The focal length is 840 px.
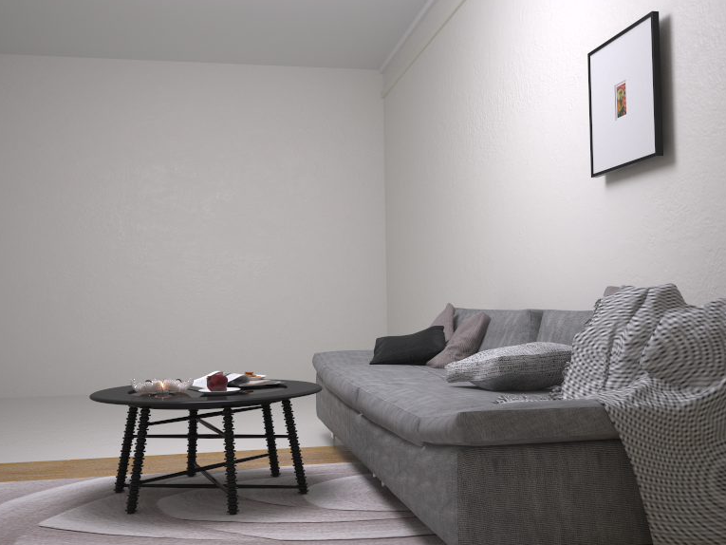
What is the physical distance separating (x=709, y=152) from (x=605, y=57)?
852mm

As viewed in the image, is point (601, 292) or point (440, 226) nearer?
point (601, 292)

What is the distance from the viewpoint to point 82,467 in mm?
4219

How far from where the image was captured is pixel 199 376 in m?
8.20

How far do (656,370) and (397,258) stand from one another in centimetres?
569

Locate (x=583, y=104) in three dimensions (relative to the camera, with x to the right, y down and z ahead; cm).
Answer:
(107, -81, 405)

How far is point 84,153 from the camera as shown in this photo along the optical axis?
8.09m

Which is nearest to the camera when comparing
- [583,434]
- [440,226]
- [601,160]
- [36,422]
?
[583,434]

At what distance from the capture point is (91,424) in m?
5.87

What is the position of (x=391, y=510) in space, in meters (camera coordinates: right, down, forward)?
(0.11, 0.89, 3.15)

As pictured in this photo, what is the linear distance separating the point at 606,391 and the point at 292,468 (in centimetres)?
193

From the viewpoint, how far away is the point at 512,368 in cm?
300

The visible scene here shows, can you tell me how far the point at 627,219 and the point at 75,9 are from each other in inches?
200

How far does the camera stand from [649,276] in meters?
3.45

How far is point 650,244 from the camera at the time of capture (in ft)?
11.3

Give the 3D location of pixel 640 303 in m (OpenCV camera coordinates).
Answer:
(0.88, 0.10, 2.65)

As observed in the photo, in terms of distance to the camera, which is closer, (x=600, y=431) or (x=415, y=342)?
(x=600, y=431)

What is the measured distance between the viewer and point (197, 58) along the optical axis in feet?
26.9

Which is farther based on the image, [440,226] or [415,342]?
[440,226]

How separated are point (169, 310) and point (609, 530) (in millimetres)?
6418

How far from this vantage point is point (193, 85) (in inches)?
327

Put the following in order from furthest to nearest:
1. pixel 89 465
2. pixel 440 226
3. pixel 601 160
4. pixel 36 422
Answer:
pixel 440 226
pixel 36 422
pixel 89 465
pixel 601 160

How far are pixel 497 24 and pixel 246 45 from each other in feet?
10.6
